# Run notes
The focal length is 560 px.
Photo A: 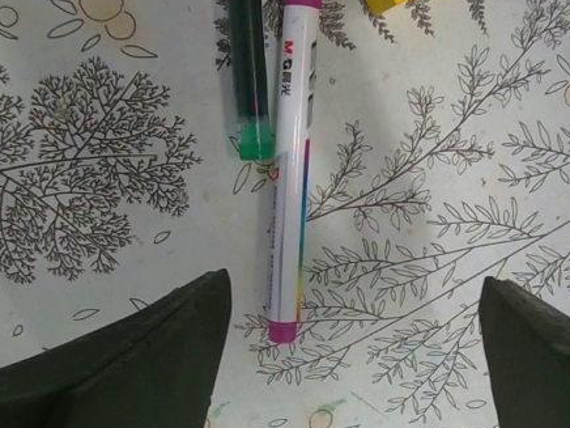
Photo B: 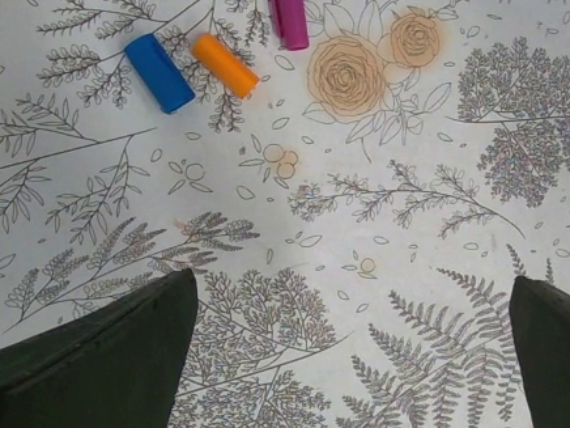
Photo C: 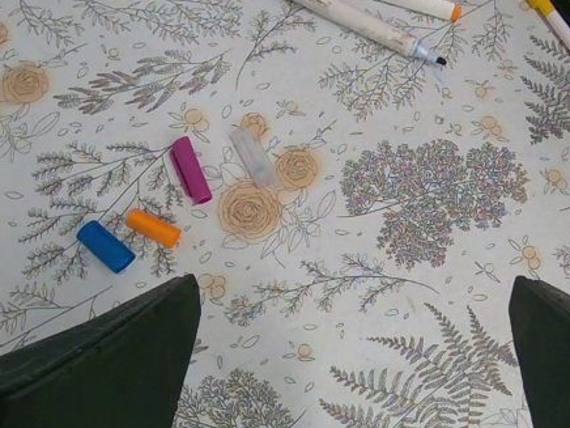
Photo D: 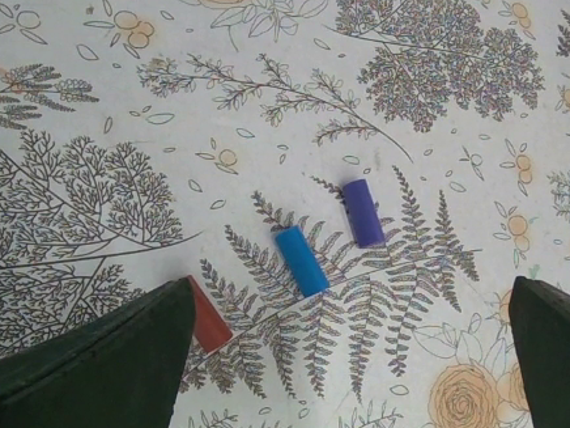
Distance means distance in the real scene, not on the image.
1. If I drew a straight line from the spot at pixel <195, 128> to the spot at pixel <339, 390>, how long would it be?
0.13m
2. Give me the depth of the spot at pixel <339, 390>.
0.24m
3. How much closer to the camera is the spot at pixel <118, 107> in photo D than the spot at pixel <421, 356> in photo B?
0.05m
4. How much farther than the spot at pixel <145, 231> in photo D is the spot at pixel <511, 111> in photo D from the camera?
0.07m
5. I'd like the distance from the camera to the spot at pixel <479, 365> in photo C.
0.34m
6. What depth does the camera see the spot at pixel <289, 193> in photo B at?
0.27m
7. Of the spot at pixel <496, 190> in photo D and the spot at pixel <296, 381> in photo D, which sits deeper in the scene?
the spot at pixel <496, 190> in photo D
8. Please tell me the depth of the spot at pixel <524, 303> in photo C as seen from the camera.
0.13m
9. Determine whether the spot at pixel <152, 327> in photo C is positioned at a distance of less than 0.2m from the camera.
yes
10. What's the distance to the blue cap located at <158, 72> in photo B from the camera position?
0.24m
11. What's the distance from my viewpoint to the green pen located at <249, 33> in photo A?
0.16m
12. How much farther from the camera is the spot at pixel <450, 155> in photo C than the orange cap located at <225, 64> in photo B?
0.13m
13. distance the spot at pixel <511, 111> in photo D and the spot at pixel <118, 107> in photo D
0.20m
